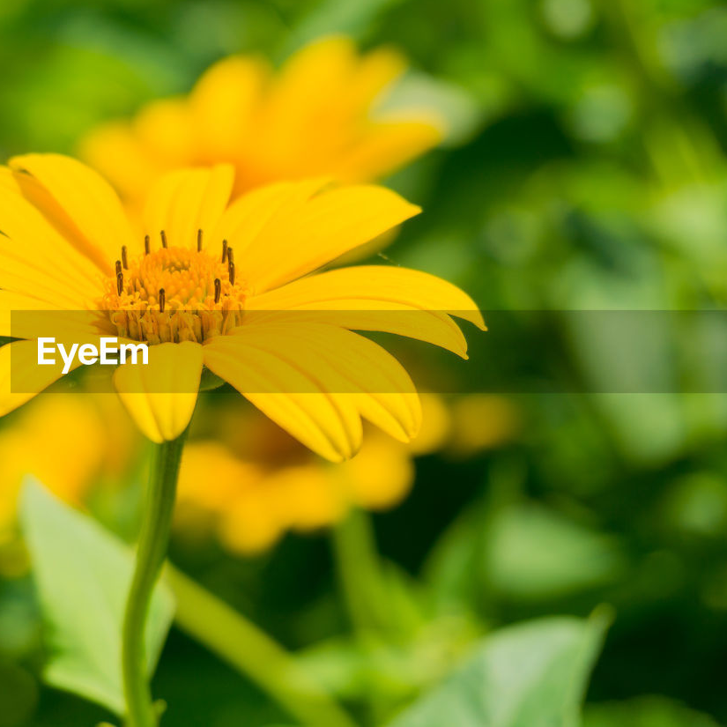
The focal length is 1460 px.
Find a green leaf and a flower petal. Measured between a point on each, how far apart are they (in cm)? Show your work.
Green leaf: pixel (85, 597), depth ≈ 16.9 cm
Flower petal: pixel (376, 304), depth ≈ 15.0 cm
Offset in the image plane ≈ 4.6 cm
Depth offset = 16.9 - 15.0 = 1.9 cm
Straight-line distance = √(offset in the image plane² + depth offset²) = √(4.6² + 1.9²) = 5.0 cm
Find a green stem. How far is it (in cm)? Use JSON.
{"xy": [148, 579], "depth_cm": 14.3}
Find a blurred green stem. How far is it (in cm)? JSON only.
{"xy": [359, 582], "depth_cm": 22.4}
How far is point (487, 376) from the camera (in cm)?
27.7
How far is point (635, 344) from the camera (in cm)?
26.6
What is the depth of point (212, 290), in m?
0.165
